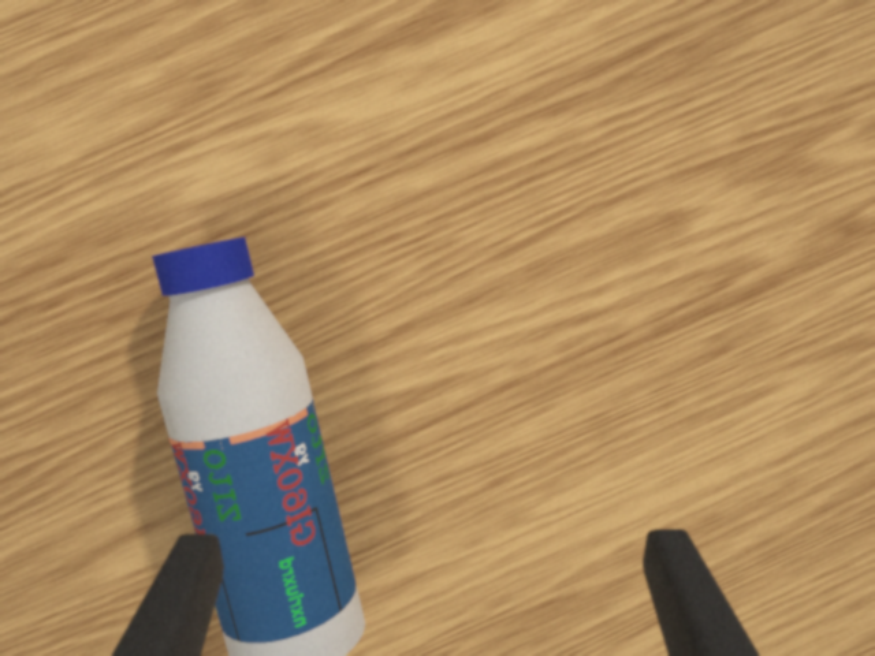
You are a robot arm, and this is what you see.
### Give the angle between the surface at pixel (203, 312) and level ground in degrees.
22

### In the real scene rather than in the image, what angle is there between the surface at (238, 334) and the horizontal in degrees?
34

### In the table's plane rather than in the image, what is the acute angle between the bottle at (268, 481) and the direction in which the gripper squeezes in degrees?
79

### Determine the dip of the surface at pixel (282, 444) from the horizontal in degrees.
35

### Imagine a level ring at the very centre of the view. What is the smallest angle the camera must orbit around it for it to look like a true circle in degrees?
12

